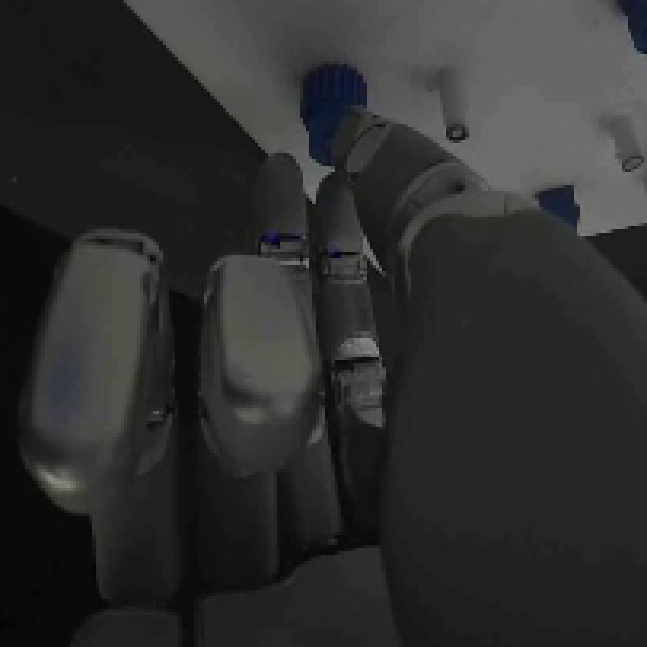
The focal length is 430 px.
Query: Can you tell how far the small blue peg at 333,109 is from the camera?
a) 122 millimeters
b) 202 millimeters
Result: a
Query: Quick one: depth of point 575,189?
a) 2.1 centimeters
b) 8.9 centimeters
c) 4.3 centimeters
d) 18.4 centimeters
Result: d
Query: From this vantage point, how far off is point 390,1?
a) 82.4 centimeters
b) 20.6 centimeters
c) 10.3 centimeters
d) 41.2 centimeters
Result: c
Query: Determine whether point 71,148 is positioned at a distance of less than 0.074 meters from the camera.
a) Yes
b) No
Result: b
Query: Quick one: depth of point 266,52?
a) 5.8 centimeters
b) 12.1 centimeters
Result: b
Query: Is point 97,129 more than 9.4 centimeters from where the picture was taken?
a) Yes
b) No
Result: a
